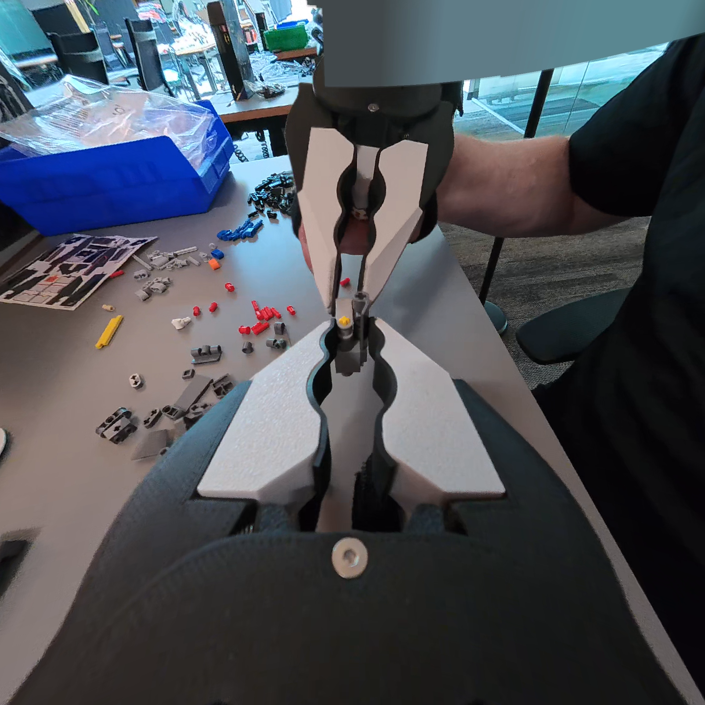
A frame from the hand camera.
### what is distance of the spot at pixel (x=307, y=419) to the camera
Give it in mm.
Looking through the camera, the spot at pixel (x=307, y=419) is about 80 millimetres away.

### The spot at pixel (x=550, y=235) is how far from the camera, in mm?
The distance between the lens and the spot at pixel (x=550, y=235) is 324 millimetres.

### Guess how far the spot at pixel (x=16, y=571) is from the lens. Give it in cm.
From the viewpoint of this photo, the spot at pixel (x=16, y=571) is 16.8 centimetres away.

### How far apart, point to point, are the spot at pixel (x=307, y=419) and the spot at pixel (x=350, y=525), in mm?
The direct distance between the spot at pixel (x=307, y=419) and the spot at pixel (x=350, y=525) works out to 115 millimetres.

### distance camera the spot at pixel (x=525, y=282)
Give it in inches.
The spot at pixel (x=525, y=282) appears at a camera distance of 54.2 inches.

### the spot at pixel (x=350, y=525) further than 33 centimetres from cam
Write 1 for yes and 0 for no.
0

